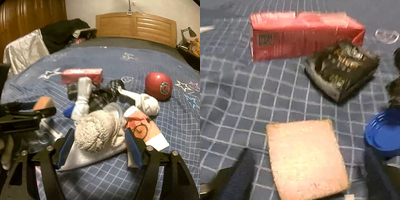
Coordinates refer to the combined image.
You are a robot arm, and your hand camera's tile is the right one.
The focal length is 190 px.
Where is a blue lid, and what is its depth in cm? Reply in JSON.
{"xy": [389, 132], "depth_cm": 13.2}
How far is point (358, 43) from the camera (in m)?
0.200
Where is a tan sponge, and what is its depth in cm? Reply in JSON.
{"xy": [306, 159], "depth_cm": 9.5}
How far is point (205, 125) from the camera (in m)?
0.122
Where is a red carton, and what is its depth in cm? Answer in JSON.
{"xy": [305, 36], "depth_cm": 17.6}
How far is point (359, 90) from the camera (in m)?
0.169
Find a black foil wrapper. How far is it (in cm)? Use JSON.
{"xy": [343, 71], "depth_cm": 15.7}
